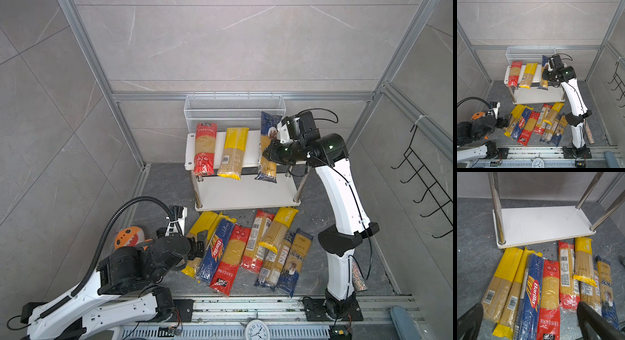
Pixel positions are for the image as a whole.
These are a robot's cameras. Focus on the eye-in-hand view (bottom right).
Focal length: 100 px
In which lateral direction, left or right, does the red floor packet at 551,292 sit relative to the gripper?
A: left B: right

B

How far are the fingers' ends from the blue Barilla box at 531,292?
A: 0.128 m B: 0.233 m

B

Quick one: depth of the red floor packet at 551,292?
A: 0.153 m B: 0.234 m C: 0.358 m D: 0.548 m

C

